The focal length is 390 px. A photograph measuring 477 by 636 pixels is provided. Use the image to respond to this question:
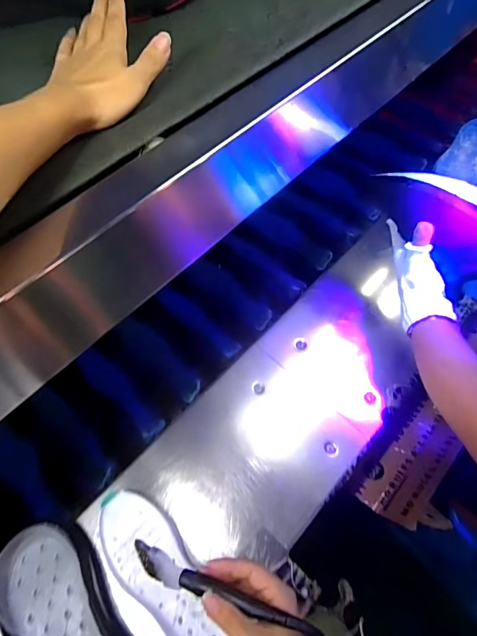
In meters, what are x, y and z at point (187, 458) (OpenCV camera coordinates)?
(-0.071, 0.197, 0.554)

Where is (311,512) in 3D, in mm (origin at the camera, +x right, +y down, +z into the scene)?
(96, 255, 520)

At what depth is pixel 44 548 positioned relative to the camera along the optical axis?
1.517 ft

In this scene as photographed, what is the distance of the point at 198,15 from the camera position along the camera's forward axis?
39.8 cm

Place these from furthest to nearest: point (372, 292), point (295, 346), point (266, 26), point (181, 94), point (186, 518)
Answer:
point (372, 292) → point (295, 346) → point (186, 518) → point (266, 26) → point (181, 94)

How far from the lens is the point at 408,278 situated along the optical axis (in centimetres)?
51.9

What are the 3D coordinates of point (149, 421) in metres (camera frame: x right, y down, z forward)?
(-0.138, 0.161, 0.615)

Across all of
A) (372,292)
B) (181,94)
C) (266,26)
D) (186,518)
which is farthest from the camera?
(372,292)

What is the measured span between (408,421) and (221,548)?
1.269ft

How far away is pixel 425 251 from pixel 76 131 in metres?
0.424

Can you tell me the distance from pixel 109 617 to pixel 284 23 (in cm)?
64.9

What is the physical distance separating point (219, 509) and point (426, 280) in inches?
15.91

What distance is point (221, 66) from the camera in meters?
0.352

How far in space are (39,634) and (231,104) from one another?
55.6 centimetres

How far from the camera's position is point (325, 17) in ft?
1.267

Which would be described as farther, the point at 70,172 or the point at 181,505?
the point at 181,505

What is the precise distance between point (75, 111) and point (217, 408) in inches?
16.99

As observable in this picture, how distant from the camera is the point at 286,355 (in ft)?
2.108

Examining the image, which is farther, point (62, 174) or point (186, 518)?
point (186, 518)

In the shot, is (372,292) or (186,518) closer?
(186,518)

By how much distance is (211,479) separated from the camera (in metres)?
0.541

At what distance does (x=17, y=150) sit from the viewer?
0.766 feet

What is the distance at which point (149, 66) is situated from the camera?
12.25 inches
